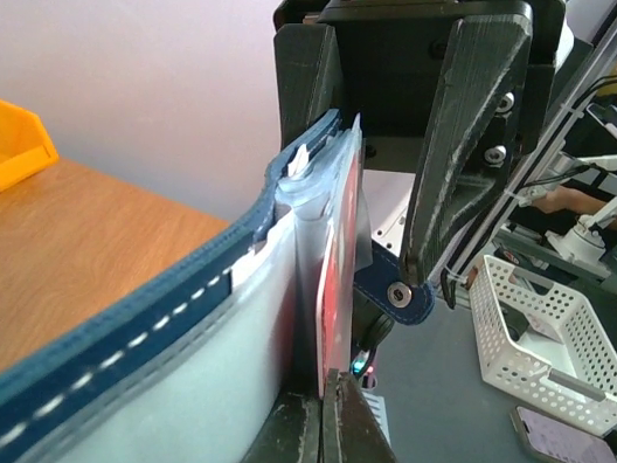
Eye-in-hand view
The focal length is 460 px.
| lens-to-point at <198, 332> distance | 7 cm |
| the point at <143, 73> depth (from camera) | 69 cm |
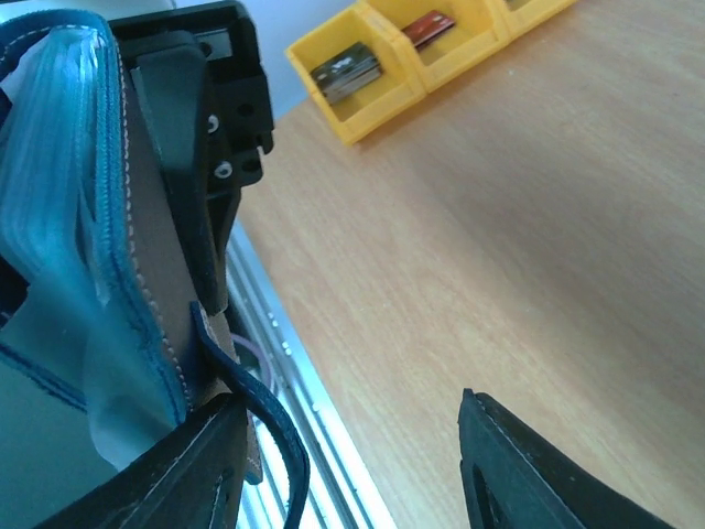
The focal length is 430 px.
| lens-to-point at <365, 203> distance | 52 cm |
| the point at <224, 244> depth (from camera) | 16 cm |
